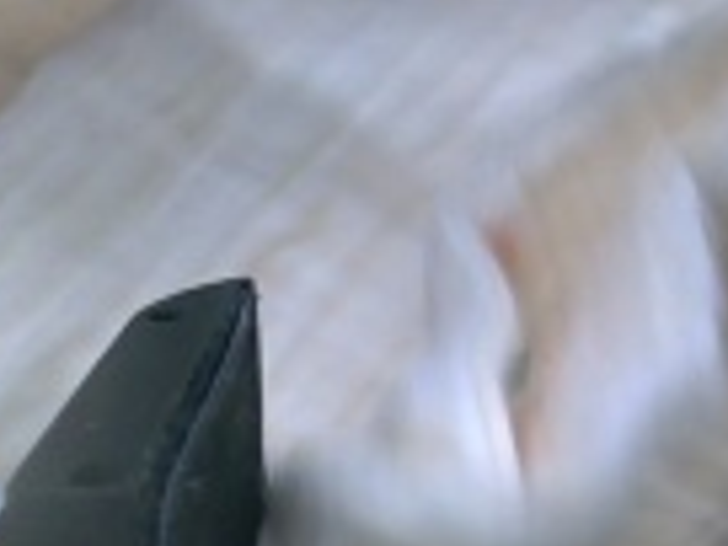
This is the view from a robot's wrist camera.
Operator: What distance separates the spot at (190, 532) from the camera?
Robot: 7.6 cm
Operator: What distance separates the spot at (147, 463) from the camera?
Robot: 7.2 cm
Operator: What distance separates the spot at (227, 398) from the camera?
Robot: 8.8 cm
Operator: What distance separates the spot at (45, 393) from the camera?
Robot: 16.2 cm
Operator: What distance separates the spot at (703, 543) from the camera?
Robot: 13.2 cm
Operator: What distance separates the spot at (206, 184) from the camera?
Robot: 17.5 cm
